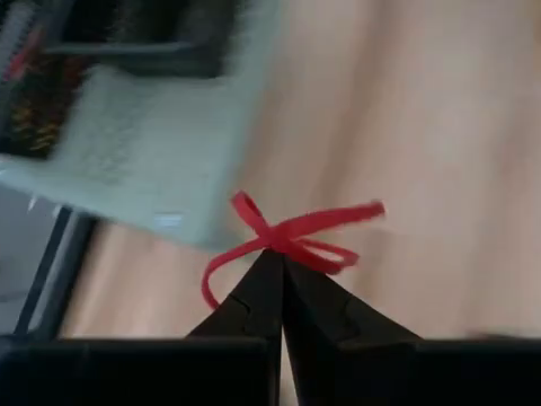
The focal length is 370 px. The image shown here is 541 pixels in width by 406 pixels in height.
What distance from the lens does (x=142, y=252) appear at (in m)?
0.399

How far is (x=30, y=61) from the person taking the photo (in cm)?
23.1

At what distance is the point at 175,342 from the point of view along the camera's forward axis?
0.036 metres

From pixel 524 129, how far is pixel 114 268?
0.420m

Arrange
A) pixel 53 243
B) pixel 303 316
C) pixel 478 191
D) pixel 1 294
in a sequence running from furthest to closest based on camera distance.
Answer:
pixel 1 294, pixel 53 243, pixel 478 191, pixel 303 316

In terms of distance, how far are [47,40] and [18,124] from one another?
6.1 centimetres

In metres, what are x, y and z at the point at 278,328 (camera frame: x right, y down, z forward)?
(0.001, 0.023, 0.065)

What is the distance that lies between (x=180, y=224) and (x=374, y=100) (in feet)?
0.771

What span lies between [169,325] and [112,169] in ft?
0.632

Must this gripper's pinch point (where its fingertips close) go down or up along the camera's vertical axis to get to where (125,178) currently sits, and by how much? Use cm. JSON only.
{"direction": "up", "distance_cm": 3.6}

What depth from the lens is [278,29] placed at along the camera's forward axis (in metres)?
0.227

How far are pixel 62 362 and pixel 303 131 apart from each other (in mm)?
353

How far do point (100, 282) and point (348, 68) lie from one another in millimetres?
357

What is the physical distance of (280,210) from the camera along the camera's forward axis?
0.359 metres

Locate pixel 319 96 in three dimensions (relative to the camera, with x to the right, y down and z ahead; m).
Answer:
(0.049, -0.108, 0.375)

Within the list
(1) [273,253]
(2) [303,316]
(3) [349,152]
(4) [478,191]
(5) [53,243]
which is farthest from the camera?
(5) [53,243]

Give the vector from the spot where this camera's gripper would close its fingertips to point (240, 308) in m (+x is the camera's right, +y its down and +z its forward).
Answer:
(-0.009, 0.000, -0.041)

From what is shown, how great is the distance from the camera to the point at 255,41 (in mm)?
228

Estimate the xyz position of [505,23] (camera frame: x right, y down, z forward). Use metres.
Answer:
(0.207, -0.159, 0.334)

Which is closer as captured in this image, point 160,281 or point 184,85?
point 184,85

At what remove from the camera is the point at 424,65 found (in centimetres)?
34.8

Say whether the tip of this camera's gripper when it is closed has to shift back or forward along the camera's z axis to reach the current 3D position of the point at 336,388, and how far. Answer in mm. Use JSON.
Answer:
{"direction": "back", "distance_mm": 51}

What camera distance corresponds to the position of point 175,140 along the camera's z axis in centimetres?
23.2

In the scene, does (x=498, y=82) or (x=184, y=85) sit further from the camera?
(x=498, y=82)

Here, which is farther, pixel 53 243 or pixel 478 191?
pixel 53 243

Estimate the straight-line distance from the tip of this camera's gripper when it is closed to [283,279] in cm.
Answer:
2.3

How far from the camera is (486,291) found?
0.953ft
